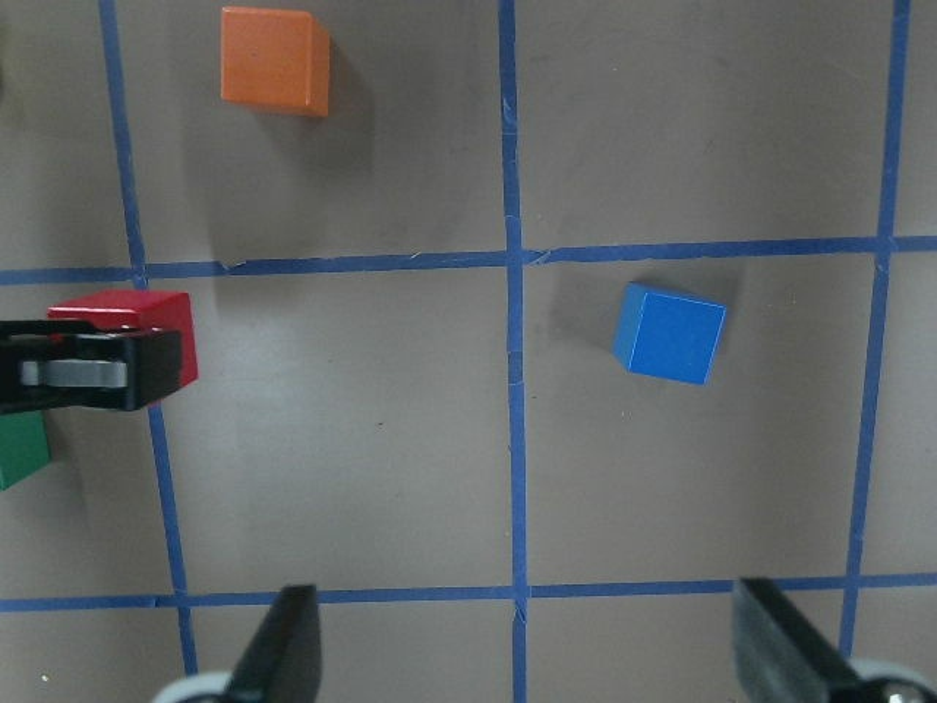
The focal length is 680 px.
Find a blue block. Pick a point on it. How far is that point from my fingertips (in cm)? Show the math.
Where the fingertips would meet: at (521, 596), depth ≈ 16.0 cm
Blue block: at (668, 333), depth ≈ 39.7 cm
Forward = object depth − fingertip depth = 39.7 − 16.0 = 23.7 cm
Right of the fingertips ≈ 10.3 cm
Down from the fingertips ≈ -6.8 cm
Total distance = √(forward² + right² + down²) = √(23.7² + 10.3² + (-6.8)²) = 26.7 cm
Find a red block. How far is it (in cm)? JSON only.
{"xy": [114, 311], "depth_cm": 31.3}
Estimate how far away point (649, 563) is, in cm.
48.1
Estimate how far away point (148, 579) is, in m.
0.488
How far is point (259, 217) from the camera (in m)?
0.434
